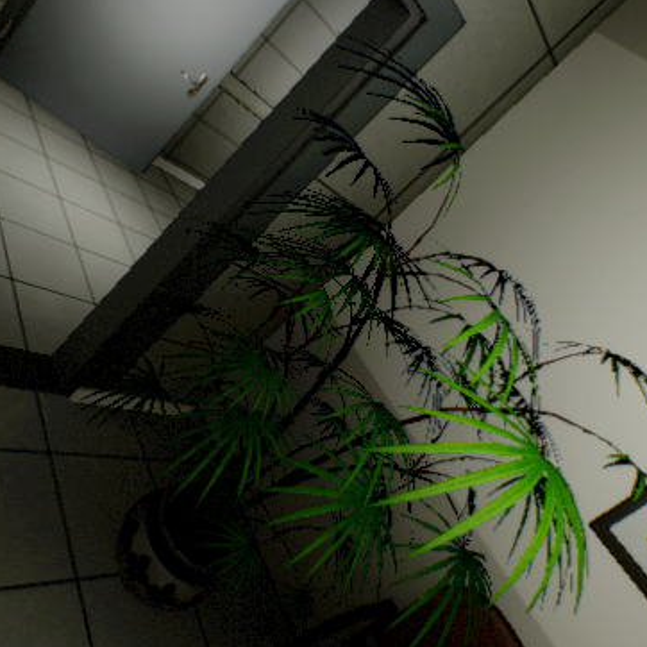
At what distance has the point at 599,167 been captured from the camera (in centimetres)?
224

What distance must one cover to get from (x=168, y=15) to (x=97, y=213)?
1.70 metres

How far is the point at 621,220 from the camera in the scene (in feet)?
7.11

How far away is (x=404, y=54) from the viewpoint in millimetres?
1947

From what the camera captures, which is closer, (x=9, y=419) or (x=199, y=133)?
(x=9, y=419)

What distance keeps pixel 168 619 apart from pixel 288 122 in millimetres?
1886

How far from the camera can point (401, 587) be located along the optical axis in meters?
2.30

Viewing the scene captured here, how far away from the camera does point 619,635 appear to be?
193 centimetres

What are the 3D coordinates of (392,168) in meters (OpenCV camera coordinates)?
(0.28, -0.66, 2.40)

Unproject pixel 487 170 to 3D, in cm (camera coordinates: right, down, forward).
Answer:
(69, -67, 248)

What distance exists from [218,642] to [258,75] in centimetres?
479

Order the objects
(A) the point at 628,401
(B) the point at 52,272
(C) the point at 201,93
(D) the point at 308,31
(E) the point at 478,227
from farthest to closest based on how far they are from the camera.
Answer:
(D) the point at 308,31
(C) the point at 201,93
(B) the point at 52,272
(E) the point at 478,227
(A) the point at 628,401

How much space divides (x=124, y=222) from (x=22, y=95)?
4.67 feet

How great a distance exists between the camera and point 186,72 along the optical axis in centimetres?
450

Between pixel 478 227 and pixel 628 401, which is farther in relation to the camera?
pixel 478 227

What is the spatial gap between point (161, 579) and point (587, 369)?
1626mm

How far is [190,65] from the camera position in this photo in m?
4.47

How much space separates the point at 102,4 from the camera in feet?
13.1

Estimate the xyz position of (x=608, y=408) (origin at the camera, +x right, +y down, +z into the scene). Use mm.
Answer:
(946, 272, 2067)

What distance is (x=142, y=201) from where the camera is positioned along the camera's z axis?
4.63 meters

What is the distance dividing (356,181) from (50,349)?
1605mm

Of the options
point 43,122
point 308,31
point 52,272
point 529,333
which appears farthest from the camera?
point 308,31

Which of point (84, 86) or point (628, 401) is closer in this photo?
point (628, 401)
